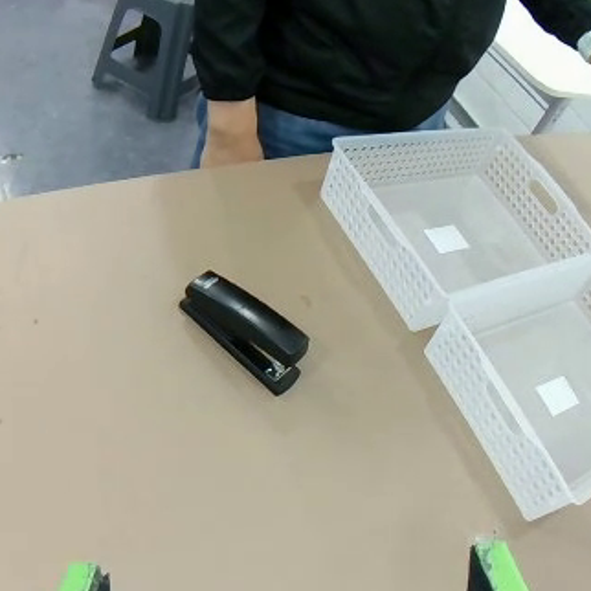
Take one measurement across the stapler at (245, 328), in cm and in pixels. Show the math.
Actual size ≈ 5.3 cm
Opposite edges: (226, 350), (267, 305)
Apparent size = sqrt((267 - 226)^2 + (350 - 305)^2) = 61 px
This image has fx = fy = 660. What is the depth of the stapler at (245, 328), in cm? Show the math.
Depth = focal length * actual size / apparent size = 660 * 5.3 / 61 = 57.3 cm
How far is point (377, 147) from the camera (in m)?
0.686
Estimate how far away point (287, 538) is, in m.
0.498
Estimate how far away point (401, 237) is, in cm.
60.2
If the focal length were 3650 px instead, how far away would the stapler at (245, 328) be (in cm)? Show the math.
Depth = focal length * actual size / apparent size = 3650 * 5.3 / 61 = 317.1 cm
